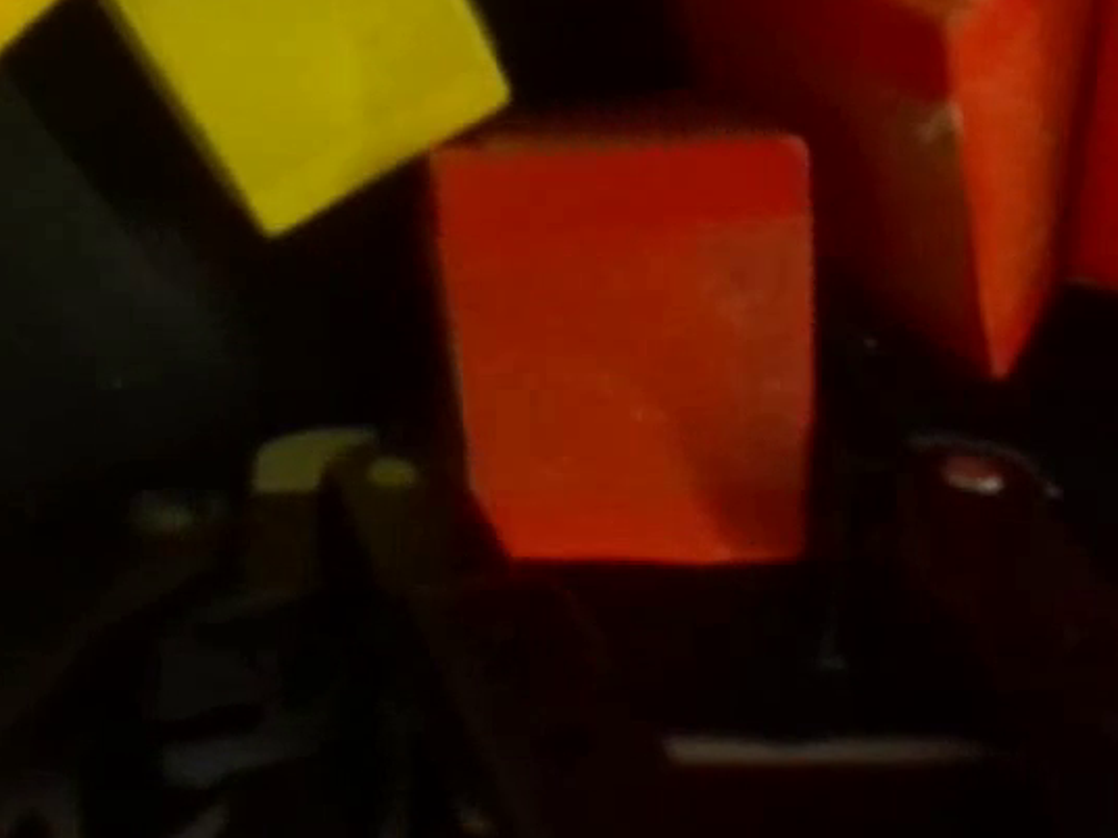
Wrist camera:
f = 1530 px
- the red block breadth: 3.2 cm
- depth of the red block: 13.6 cm
